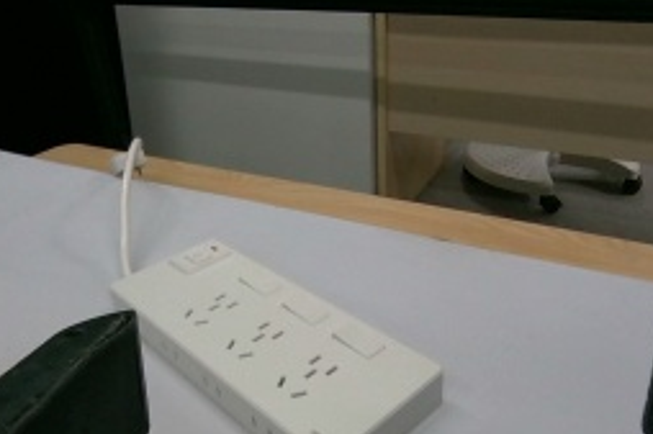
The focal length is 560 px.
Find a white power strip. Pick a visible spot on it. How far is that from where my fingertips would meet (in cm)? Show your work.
Where the fingertips would meet: pixel (389, 337), depth ≈ 11.2 cm
White power strip: pixel (325, 389), depth ≈ 28.2 cm
Ahead = object depth − fingertip depth = 28.2 − 11.2 = 17.0 cm
Right of the fingertips ≈ -1.9 cm
Down from the fingertips ≈ 3.8 cm
Total distance = √(ahead² + right² + down²) = √(17.0² + (-1.9)² + 3.8²) = 17.5 cm
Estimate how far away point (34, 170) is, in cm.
61.1
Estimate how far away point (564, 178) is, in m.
2.030
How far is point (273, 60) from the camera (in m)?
1.555
